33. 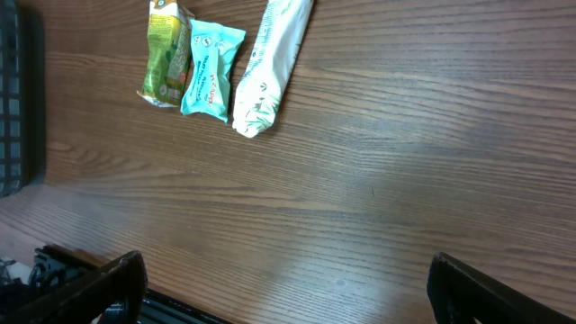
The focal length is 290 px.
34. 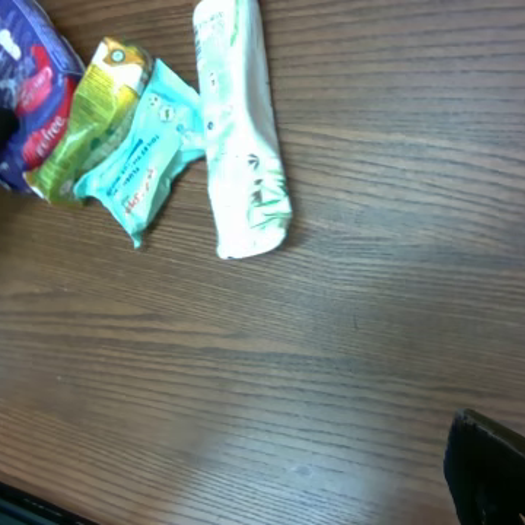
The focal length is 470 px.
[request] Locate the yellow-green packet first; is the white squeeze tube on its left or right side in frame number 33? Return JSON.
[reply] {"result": "right"}
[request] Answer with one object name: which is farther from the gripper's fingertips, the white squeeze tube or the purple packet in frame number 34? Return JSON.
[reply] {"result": "purple packet"}
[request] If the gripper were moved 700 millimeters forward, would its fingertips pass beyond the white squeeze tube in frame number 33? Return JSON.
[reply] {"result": true}
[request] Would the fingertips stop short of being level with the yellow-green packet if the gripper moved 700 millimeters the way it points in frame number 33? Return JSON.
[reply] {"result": false}
